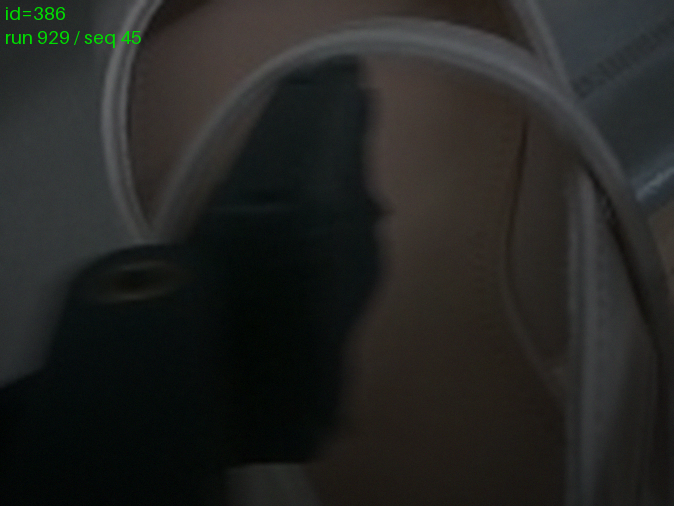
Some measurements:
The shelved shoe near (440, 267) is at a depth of 16.9 cm.
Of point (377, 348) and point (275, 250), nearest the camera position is point (275, 250).
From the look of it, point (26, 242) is 18.8 cm from the camera.
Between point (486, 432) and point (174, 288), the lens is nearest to point (174, 288).
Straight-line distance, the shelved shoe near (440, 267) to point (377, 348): 1.8 cm.
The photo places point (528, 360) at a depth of 16.5 cm.
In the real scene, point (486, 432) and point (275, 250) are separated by 9.4 cm, point to point.
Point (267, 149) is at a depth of 9.2 cm.
